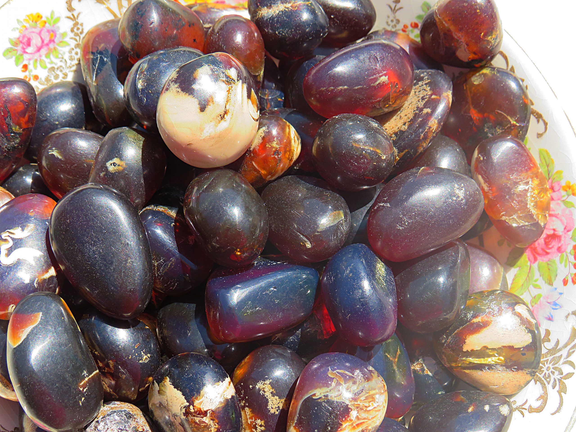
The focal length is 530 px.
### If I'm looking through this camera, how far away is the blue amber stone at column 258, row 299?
Around 13.2 cm.

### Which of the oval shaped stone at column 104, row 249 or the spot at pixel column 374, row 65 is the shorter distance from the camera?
The oval shaped stone at column 104, row 249.

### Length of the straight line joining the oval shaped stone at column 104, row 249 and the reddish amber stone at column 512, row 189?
Around 10.9 cm.

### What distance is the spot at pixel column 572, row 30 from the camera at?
Around 18.9 cm.

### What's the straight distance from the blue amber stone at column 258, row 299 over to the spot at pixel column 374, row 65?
Around 6.9 cm.

